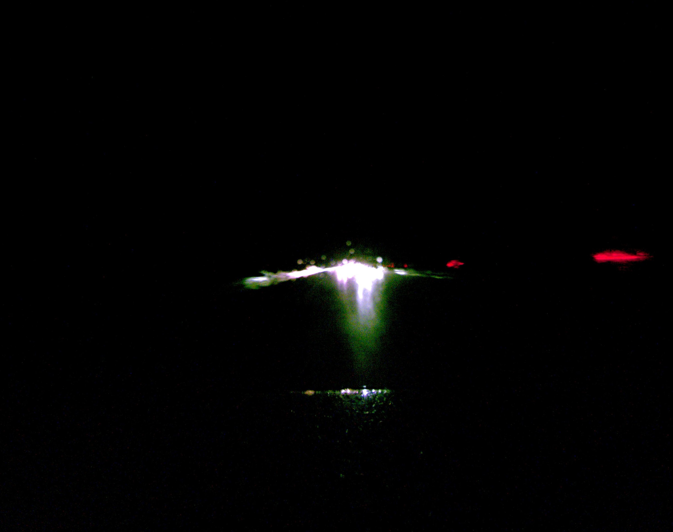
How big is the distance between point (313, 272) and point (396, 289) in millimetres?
30745

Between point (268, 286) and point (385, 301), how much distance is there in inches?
362

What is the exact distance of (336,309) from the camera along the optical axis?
9251mm

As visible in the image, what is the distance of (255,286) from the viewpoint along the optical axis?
14.2 metres

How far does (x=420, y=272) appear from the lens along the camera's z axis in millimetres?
32999

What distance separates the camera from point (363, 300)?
1110 cm

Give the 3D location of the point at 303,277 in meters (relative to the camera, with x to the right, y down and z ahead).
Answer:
(-4.78, 1.20, 32.86)

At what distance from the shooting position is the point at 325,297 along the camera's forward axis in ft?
41.7

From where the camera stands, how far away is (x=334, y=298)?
40.9 ft

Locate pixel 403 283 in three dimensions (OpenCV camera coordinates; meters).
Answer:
(5.50, 1.22, 19.71)

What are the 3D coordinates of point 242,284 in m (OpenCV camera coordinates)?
(-5.08, 0.86, 12.65)

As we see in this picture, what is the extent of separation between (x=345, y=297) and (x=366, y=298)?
1392 mm

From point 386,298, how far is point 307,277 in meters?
24.5

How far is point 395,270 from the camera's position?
48.3m

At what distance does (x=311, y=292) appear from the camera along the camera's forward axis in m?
15.0

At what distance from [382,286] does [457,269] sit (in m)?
9.54

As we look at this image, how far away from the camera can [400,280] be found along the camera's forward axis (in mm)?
22852
